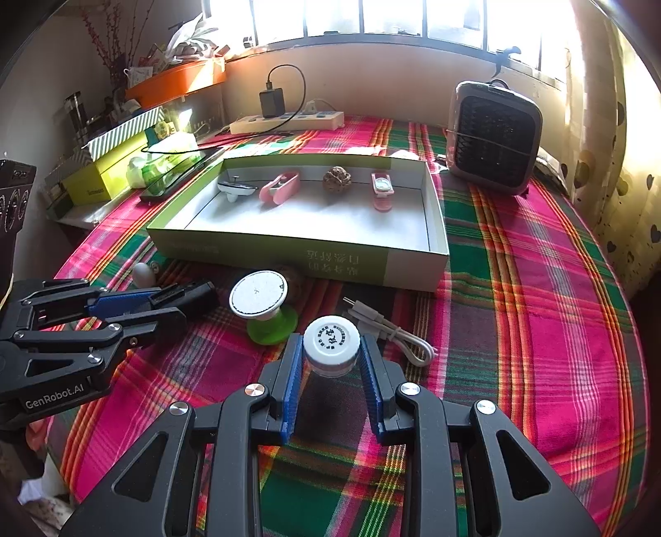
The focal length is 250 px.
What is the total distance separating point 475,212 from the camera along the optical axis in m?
0.230

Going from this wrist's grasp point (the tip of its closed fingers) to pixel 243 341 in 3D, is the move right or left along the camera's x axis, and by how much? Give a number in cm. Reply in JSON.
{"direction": "left", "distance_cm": 5.5}

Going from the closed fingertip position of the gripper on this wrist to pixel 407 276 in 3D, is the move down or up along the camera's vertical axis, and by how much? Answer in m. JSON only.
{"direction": "up", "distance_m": 0.037}

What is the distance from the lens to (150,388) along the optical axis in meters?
0.125

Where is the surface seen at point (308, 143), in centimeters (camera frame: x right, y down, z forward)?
(-3.3, -21.7, 37.5)

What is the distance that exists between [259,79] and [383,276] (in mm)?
645

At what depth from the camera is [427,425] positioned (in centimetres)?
6.0

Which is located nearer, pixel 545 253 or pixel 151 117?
pixel 545 253

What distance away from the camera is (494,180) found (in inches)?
9.62

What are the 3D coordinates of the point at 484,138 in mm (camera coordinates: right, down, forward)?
(178, -159, 219)

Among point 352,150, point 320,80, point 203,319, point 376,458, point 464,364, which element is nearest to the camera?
point 376,458

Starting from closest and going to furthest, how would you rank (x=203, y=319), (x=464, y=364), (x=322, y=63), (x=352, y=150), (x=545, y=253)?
1. (x=464, y=364)
2. (x=203, y=319)
3. (x=545, y=253)
4. (x=352, y=150)
5. (x=322, y=63)

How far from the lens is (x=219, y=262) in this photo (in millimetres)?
190

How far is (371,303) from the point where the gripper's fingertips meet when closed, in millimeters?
48

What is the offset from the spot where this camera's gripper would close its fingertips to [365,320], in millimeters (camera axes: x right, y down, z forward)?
(20, -12, 14)

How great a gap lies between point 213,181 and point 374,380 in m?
0.279

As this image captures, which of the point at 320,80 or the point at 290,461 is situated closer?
the point at 290,461

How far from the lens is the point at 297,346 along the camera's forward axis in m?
0.110

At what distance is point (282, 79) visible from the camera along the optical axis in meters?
0.486

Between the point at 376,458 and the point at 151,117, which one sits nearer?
the point at 376,458

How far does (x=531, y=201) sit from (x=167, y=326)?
41.2 centimetres

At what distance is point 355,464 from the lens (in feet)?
0.321

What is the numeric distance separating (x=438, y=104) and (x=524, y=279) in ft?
1.564

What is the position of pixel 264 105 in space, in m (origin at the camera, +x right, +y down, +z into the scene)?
(-0.138, -0.369, 0.445)

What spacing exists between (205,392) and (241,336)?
4.3 centimetres

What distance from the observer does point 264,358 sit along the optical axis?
0.464 ft

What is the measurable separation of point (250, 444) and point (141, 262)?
0.788ft
